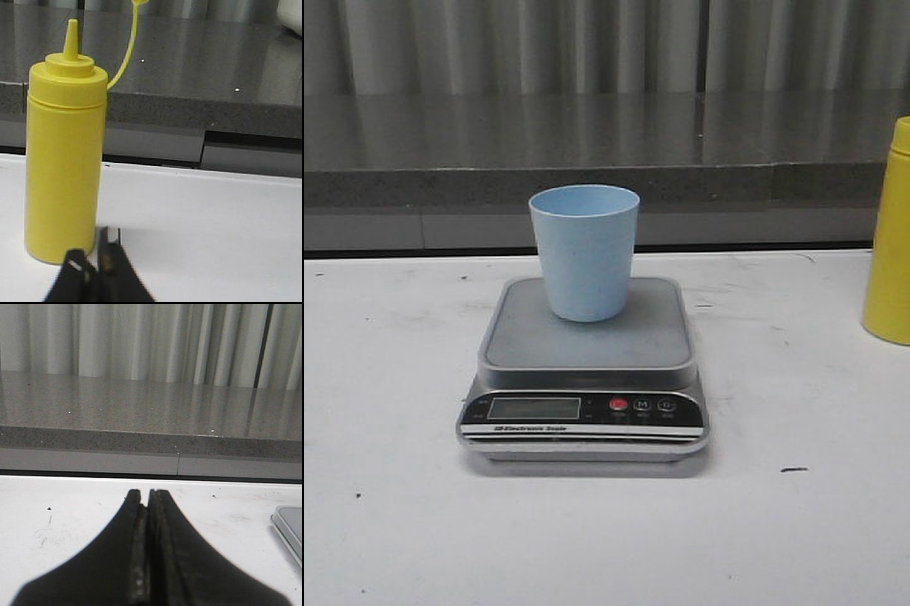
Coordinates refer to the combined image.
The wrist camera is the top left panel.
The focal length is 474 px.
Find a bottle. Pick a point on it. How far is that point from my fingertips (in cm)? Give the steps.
Where the fingertips would meet: at (99, 284), depth ≈ 11.7 cm
Bottle: at (63, 164), depth ≈ 36.1 cm
Ahead = object depth − fingertip depth = 36.1 − 11.7 = 24.4 cm
Right of the fingertips ≈ -2.1 cm
Down from the fingertips ≈ -2.4 cm
Straight-line distance = √(ahead² + right² + down²) = √(24.4² + (-2.1)² + (-2.4)²) = 24.6 cm
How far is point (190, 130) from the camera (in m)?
0.58
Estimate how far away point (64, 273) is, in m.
0.10
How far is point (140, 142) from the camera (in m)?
0.60
